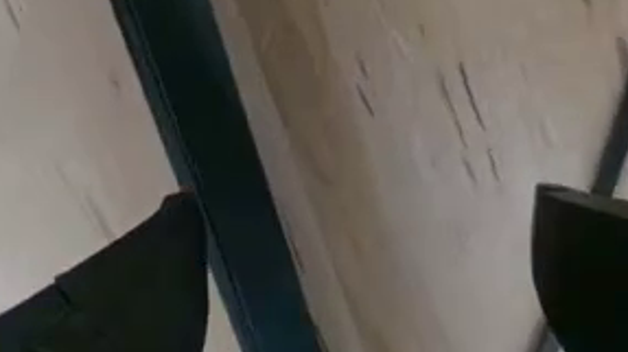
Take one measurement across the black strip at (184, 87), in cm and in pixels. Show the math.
Physical size ~ 1.8 cm
Endpoints: (148, 100), (228, 72)
Size in the image = sqrt((228 - 148)**2 + (100 - 72)**2) = 85 px
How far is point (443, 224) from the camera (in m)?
0.154
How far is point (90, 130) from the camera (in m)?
0.153
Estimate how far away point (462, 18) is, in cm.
13.7
